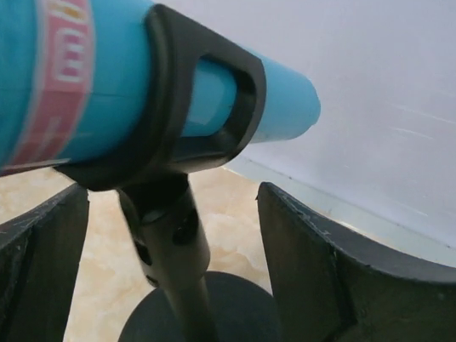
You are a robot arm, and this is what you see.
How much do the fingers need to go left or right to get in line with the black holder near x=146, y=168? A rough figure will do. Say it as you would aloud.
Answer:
three millimetres left
